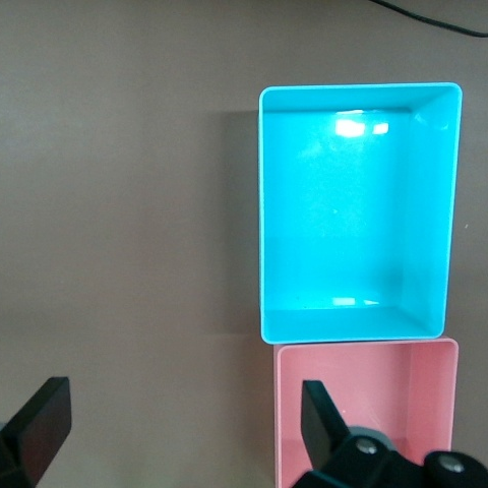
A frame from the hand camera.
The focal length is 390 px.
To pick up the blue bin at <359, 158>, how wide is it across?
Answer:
24.8 centimeters.
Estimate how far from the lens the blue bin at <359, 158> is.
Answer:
56.8 centimeters.
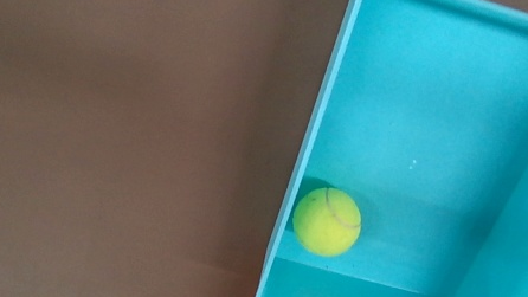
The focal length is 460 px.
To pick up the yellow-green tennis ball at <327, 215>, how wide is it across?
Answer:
6.0 centimeters.
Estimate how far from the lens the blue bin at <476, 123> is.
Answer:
42.2 centimeters.
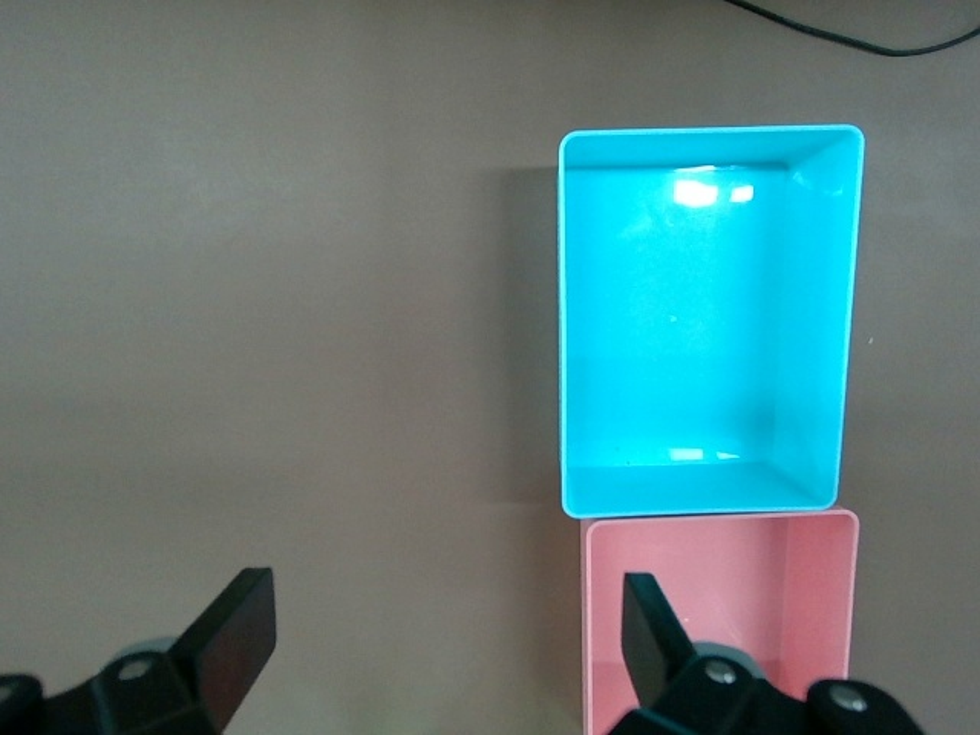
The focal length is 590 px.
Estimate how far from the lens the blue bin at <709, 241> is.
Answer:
56.9 centimeters.
